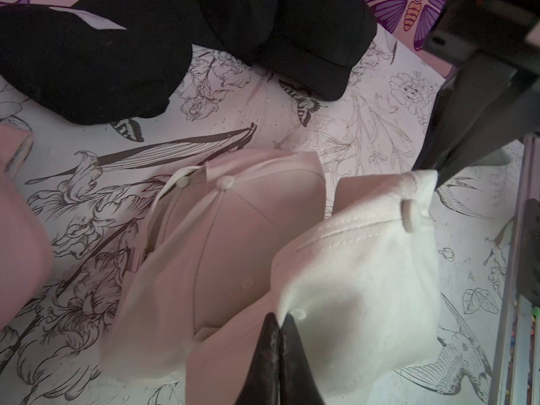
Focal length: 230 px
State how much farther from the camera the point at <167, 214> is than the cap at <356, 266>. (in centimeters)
approx. 12.4 cm

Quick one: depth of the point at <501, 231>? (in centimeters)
approx. 36.9 cm

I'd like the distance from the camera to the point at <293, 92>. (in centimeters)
approx. 36.9 cm

